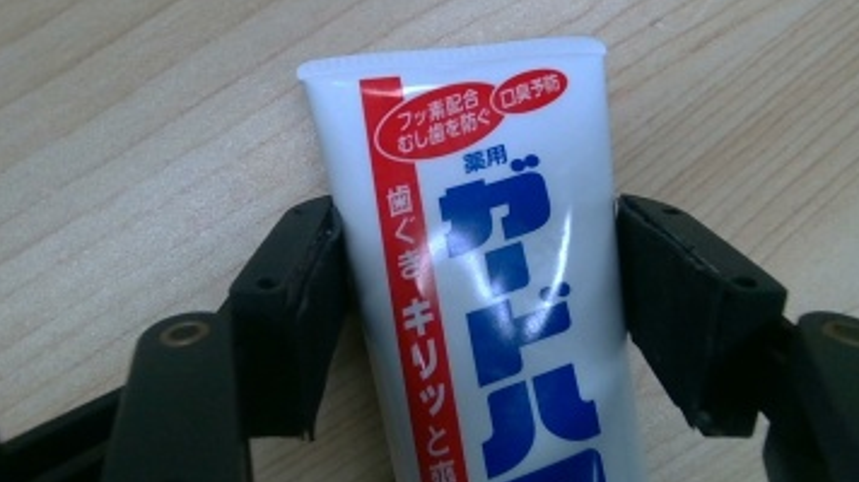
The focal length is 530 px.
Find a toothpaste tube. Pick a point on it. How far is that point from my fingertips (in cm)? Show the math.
Where the fingertips would meet: at (469, 239), depth ≈ 11.4 cm
Toothpaste tube: at (464, 128), depth ≈ 8.0 cm
Forward = object depth - fingertip depth = 8.0 - 11.4 = -3.4 cm
Right of the fingertips ≈ -0.4 cm
Down from the fingertips ≈ -1.9 cm
Distance = √(forward² + right² + down²) = √((-3.4)² + (-0.4)² + (-1.9)²) = 3.9 cm
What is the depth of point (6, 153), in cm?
10.4
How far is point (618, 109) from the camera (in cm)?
11.3
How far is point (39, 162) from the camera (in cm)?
10.4
